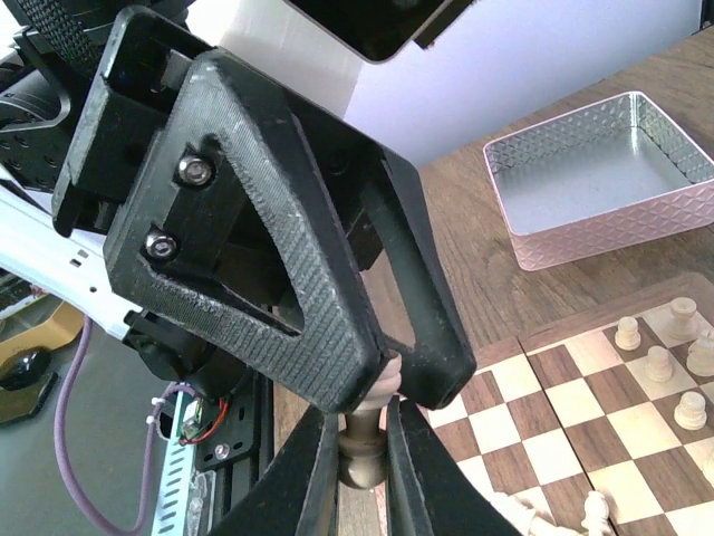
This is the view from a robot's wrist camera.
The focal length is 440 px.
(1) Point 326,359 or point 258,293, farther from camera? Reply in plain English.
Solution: Of point 326,359 and point 258,293, the more distant from the viewpoint is point 258,293.
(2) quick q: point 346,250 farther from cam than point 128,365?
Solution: No
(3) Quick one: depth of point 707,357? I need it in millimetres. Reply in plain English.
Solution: The range from the camera to point 707,357 is 267 millimeters.
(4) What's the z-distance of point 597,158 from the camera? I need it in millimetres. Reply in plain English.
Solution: The estimated depth of point 597,158 from the camera is 496 millimeters.
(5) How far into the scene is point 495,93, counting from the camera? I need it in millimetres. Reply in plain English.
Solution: Along the camera's viewing axis, point 495,93 is 655 millimeters out.
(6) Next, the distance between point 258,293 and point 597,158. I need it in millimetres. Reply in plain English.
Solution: Straight-line distance, point 258,293 to point 597,158: 487 millimeters.
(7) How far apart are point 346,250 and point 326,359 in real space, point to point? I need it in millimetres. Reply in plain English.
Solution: The Euclidean distance from point 346,250 to point 326,359 measures 21 millimeters.
